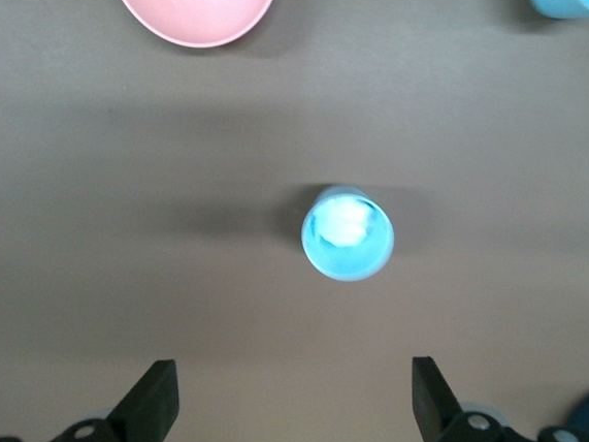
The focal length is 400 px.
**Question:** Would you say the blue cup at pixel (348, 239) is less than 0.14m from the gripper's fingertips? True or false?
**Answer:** False

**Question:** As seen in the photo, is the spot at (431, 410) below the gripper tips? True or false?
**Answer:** True

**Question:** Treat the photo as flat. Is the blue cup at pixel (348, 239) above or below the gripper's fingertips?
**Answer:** Above

